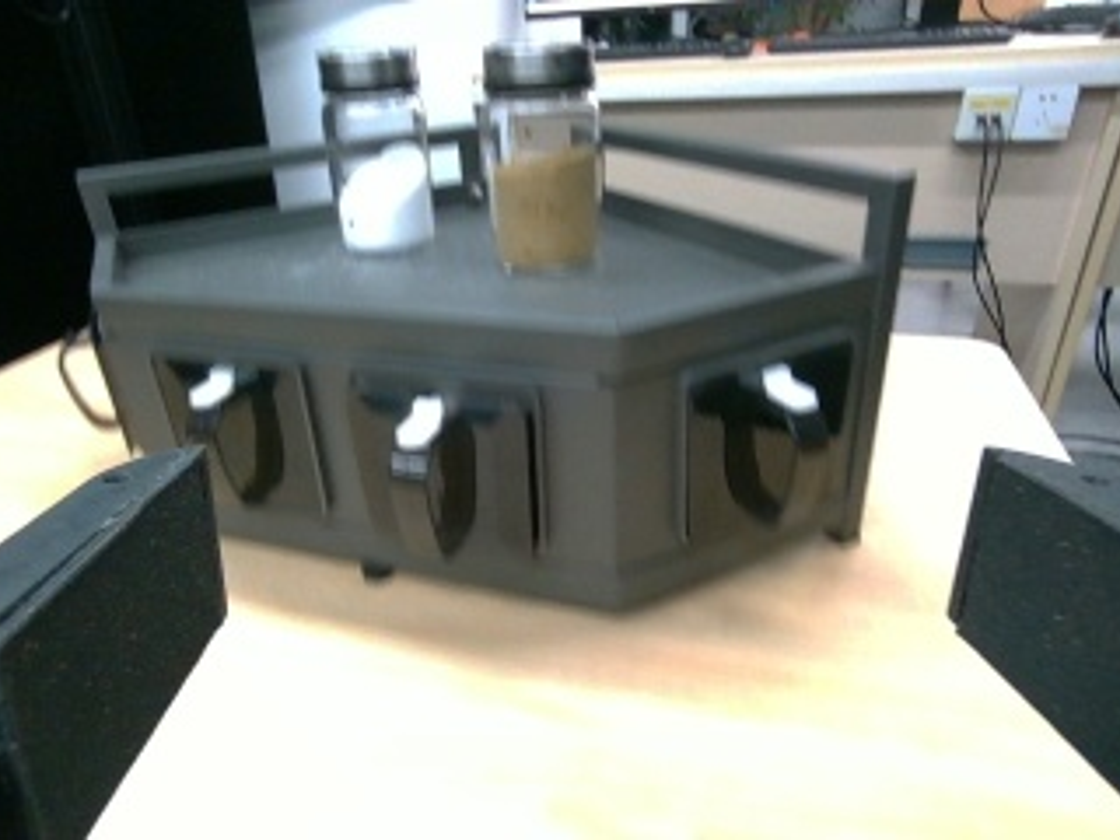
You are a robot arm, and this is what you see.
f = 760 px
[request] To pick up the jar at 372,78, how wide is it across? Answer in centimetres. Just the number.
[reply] 5.9
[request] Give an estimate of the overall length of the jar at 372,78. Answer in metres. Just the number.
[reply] 0.112
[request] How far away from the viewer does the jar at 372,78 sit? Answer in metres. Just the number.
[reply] 0.438
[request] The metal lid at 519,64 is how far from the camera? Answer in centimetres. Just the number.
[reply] 38.3
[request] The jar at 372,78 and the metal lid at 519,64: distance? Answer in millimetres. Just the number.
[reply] 103
